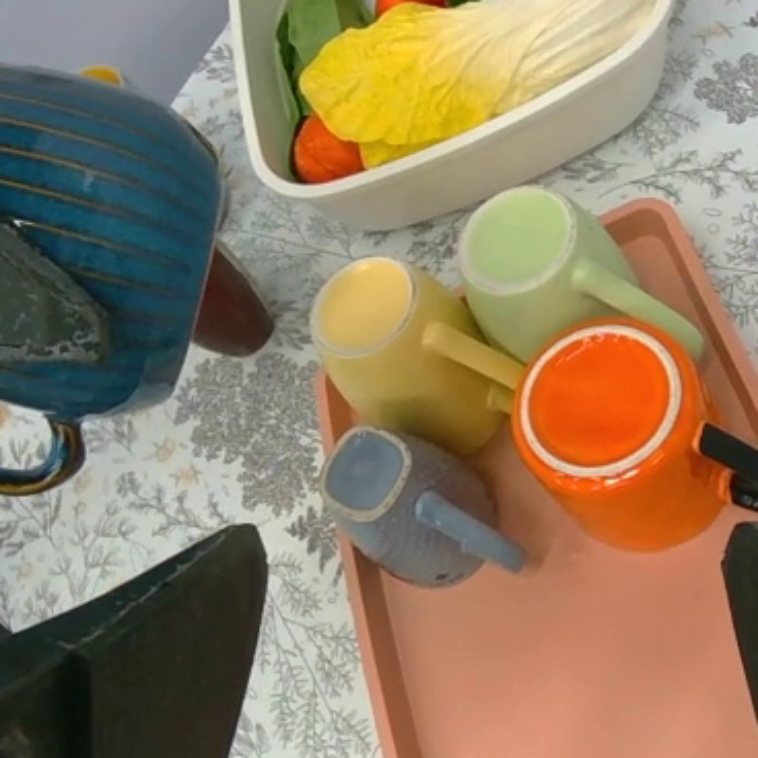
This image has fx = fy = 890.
(1) In a mirror-image copy of this picture, where would the orange mug near (633, 456) be relative to the yellow mug near (408, 361): right or left?
a: left
b: right
Solution: a: left
(2) Is the left half of the image free of the part of the white bowl near (493, 157)?
a: no
b: yes
Solution: b: yes
(3) Suppose a coordinate system puts the orange mug near (633, 456) at a lower x than the yellow mug near (408, 361). Toward which image side, left or right, does x increase?
a: right
b: left
Solution: b: left
(4) With two side-by-side cameras at this spot, which would have the bigger pixel offset between views: the yellow mug near (408, 361) or the blue striped mug near (87, 165)?
a: the yellow mug
b: the blue striped mug
Solution: b: the blue striped mug
(5) Compared with the spot now at the image centre, does the blue striped mug near (87, 165) slip out of the picture later or earlier when the camera turns right?
a: earlier
b: later
Solution: a: earlier
(6) Which of the yellow mug near (408, 361) or the blue striped mug near (87, 165) leaves more empty space between itself and the top of the image?
a: the blue striped mug
b: the yellow mug
Solution: b: the yellow mug
